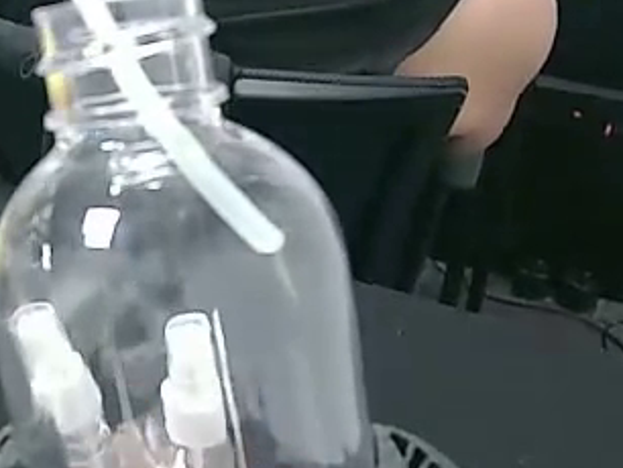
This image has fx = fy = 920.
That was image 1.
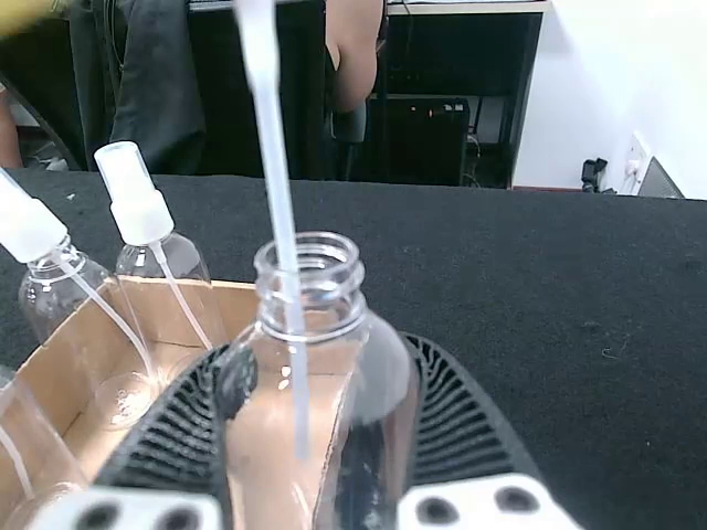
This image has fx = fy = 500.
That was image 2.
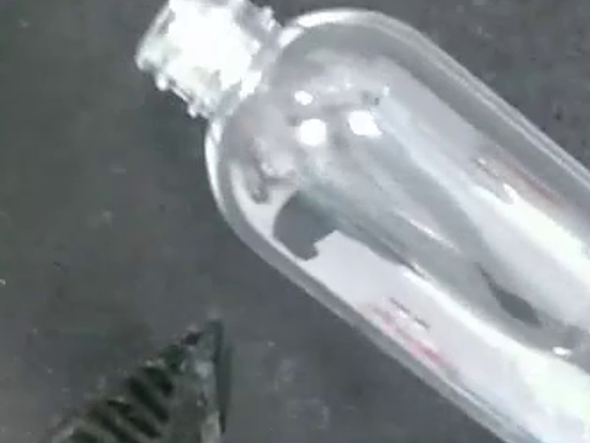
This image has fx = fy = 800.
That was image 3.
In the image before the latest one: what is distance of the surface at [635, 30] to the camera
Roughly 1432 mm.
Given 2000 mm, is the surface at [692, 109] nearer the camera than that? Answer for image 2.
Yep.
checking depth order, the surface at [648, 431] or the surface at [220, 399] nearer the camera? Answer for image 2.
The surface at [220, 399].
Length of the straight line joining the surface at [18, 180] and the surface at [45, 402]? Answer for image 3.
Roughly 52 mm.
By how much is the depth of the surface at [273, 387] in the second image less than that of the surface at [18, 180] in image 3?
49 mm.
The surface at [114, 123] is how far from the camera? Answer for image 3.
Roughly 148 mm.
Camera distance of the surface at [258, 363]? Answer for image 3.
Roughly 169 mm.
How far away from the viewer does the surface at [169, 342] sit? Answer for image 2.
Roughly 258 mm.
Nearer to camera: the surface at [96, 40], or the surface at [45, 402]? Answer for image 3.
The surface at [96, 40].
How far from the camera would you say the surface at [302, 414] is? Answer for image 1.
Roughly 134 mm.
